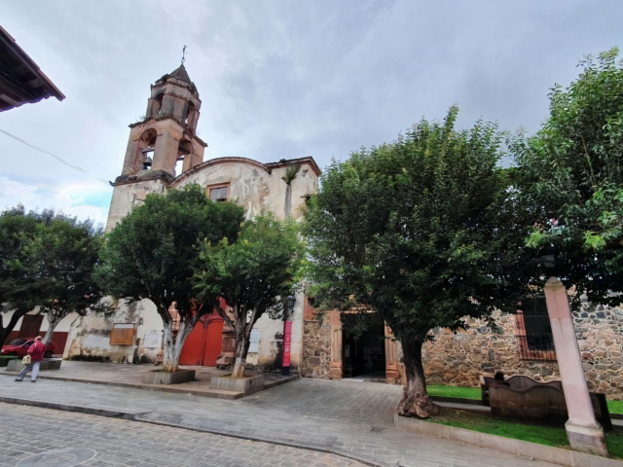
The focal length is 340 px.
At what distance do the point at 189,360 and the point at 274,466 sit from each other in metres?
14.2

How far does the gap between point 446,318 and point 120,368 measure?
15528mm

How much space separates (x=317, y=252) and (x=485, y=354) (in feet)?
31.1

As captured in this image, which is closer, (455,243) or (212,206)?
(455,243)

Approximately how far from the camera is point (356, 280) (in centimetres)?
773

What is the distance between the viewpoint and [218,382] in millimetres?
10805

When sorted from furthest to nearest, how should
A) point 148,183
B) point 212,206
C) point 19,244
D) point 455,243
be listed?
point 148,183, point 19,244, point 212,206, point 455,243

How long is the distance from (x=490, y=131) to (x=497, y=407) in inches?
247

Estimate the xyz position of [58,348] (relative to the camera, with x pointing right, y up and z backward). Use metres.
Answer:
(-19.73, -9.01, -26.17)

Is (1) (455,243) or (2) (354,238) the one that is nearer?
(1) (455,243)

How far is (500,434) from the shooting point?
6.30 meters

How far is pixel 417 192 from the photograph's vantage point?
24.5 ft

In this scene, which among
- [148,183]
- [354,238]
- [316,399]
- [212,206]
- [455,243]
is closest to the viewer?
[455,243]

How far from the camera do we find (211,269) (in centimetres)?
1052

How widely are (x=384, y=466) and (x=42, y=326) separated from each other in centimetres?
3122

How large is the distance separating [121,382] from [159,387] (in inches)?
66.0

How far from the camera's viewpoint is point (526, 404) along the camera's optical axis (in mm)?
7465

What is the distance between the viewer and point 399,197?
24.6ft

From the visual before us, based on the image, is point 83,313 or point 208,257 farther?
point 83,313

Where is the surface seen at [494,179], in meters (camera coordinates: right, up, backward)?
(3.82, 1.13, -7.02)

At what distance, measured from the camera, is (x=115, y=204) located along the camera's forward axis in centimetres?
2145

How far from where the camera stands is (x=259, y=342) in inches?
624

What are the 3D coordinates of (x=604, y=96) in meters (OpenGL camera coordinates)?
(4.76, 2.22, -5.45)
